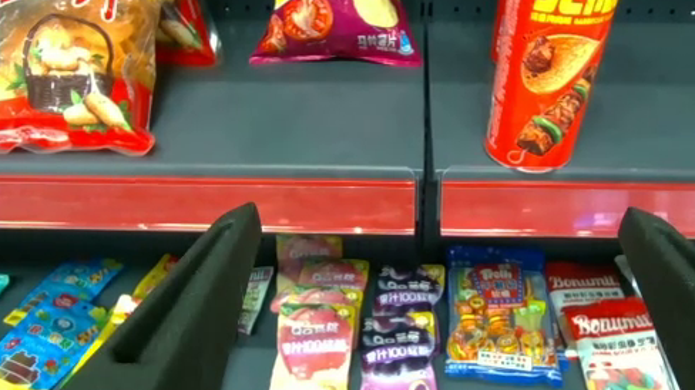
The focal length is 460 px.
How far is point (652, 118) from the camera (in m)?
0.364
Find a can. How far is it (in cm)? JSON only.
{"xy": [558, 14], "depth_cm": 25.7}
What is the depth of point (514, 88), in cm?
29.7
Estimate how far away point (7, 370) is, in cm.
65.8
